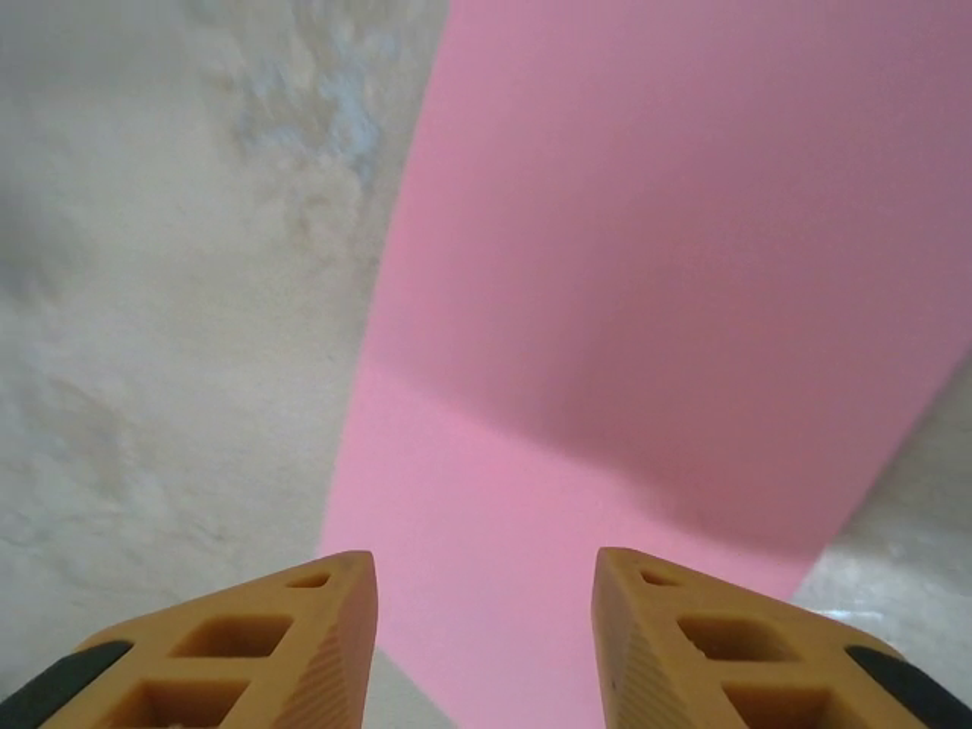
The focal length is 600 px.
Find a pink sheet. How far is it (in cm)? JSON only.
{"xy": [673, 299], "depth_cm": 10.3}
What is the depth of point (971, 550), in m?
0.091
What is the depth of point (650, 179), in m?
0.100
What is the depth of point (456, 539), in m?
0.140
